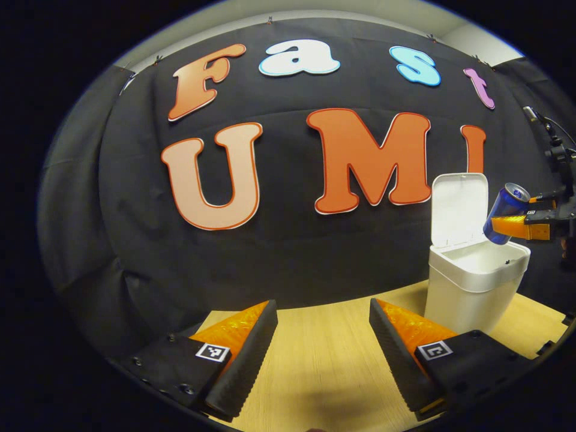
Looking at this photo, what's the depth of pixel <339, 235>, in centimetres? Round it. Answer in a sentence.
It's about 50 cm away.
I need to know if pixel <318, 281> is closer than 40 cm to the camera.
No
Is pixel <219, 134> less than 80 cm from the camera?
Yes
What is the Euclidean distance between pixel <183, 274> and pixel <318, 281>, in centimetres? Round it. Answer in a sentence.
I get 44 cm.
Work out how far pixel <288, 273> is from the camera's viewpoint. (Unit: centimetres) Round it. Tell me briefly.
Close to 53 cm.
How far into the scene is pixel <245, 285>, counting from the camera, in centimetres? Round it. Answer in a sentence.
It's about 55 cm away.
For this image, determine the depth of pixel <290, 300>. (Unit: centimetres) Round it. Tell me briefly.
Somewhere near 57 cm.
